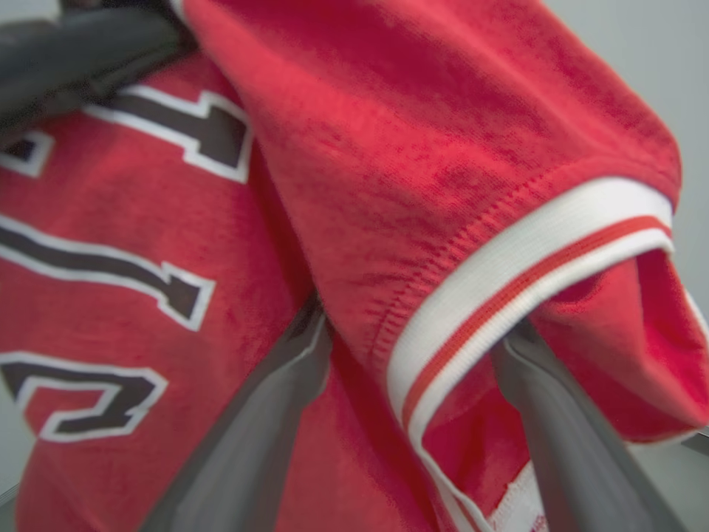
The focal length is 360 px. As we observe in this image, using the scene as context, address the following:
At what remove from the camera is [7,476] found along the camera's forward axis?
539 millimetres

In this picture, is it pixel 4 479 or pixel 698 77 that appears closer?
pixel 698 77

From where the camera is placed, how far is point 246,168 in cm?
9.8

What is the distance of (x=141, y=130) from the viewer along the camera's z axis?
3.61 inches

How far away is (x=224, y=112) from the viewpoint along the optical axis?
9.5 cm

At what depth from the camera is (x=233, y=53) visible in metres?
0.085

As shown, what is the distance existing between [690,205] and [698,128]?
0.094 metres

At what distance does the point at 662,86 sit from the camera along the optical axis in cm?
38.0

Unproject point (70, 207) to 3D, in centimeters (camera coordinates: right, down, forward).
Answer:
(-6.7, -1.4, 9.3)

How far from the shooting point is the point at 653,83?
384 millimetres

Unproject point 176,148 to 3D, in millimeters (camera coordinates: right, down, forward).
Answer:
(-44, -29, 94)

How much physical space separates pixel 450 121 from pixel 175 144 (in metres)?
0.067

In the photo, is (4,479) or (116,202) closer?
(116,202)

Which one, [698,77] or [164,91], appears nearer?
[164,91]

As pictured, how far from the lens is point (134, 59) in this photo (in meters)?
0.087

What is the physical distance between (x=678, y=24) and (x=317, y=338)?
52.9 centimetres

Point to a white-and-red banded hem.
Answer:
(515, 273)
